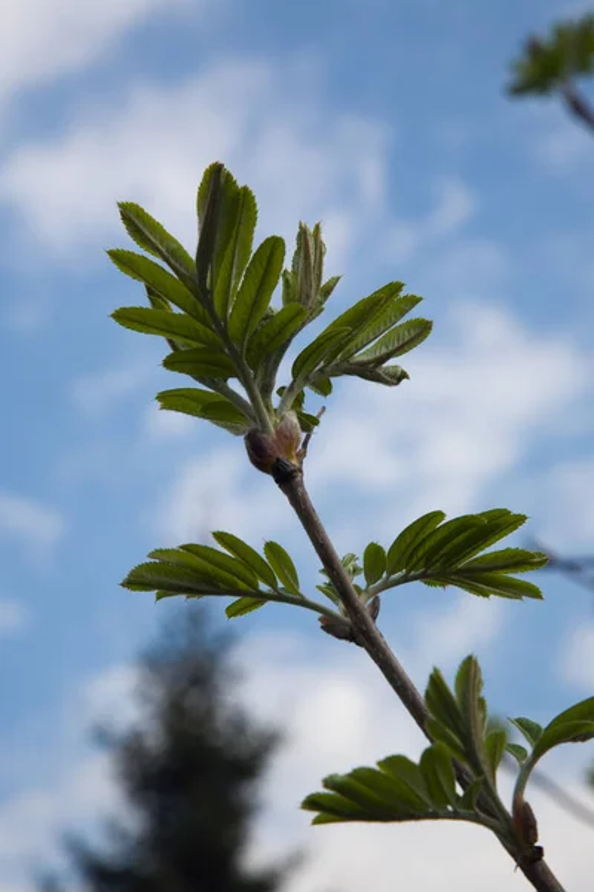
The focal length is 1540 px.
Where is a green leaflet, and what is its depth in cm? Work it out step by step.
Position in the image: (235, 254)
Edge pixels: (220, 317), (251, 192)
Span in pixels = √((251 − 220)² + (317 − 192)²) = 129 px
Real span ≈ 2.6 cm
Distance from the camera = focal length × real span ÷ span in pixels = 1540 × 2.6 ÷ 129 = 31.0 cm
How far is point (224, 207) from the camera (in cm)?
30.4
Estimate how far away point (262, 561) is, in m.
0.31
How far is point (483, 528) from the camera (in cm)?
30.8
